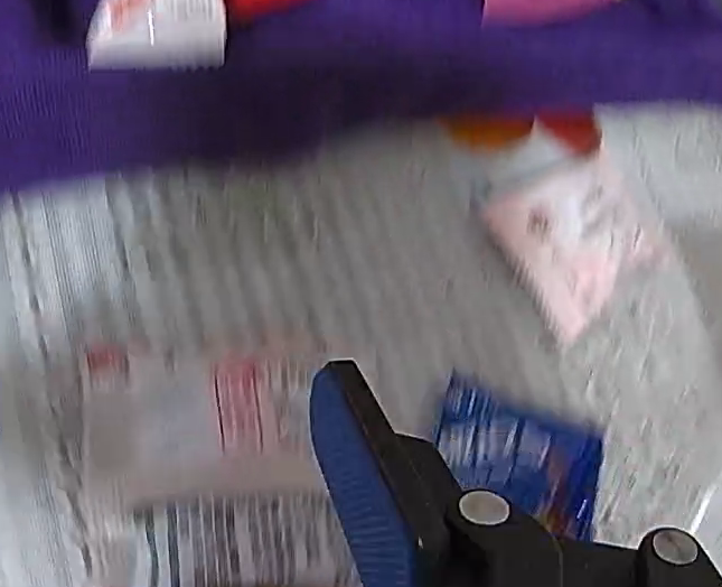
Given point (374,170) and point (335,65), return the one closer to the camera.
point (335,65)
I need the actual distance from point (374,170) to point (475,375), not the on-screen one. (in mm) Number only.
70
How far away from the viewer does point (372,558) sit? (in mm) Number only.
90
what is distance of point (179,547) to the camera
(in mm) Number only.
144
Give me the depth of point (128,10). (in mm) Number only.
159
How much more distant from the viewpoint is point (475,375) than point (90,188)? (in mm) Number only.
34
